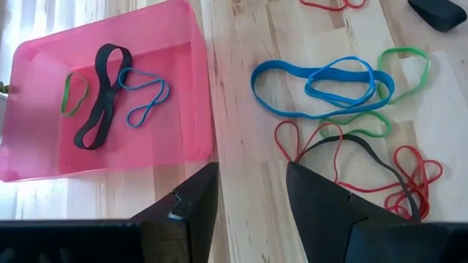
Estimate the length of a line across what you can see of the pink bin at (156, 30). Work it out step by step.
Actual span ≈ 18.7 cm
Opposite edges: (93, 23), (108, 169)
Span in the image = √((108 − 93)² + (169 − 23)²) = 147 px
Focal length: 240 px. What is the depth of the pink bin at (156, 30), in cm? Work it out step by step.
Distance from the camera = focal length × actual span / span in the image = 240 × 18.7 / 147 = 30.5 cm
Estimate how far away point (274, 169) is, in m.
0.266
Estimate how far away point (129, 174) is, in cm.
30.8
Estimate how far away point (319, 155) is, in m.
0.258
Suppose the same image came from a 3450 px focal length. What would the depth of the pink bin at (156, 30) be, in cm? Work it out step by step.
Distance from the camera = focal length × actual span / span in the image = 3450 × 18.7 / 147 = 438.9 cm
